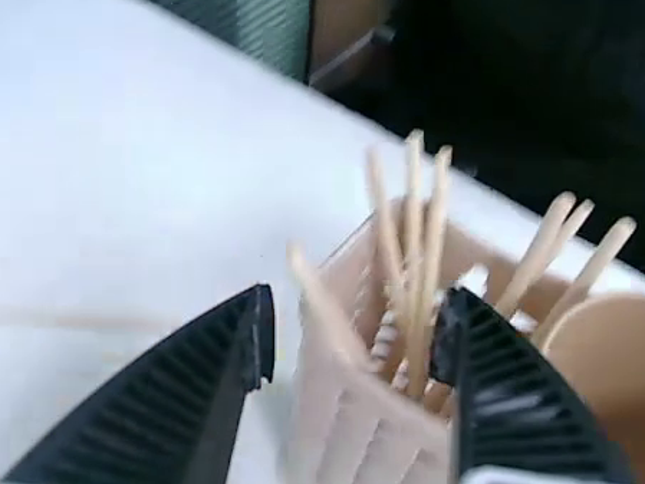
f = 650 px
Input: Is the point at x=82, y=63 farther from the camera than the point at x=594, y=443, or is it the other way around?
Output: The point at x=82, y=63
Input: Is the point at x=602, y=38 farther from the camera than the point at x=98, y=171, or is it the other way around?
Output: The point at x=602, y=38
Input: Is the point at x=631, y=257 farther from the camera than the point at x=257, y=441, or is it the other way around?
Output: The point at x=631, y=257
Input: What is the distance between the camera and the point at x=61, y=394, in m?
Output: About 0.346m
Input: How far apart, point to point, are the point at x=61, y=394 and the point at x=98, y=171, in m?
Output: About 0.162m
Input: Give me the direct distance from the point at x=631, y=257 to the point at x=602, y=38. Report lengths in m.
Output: About 0.243m
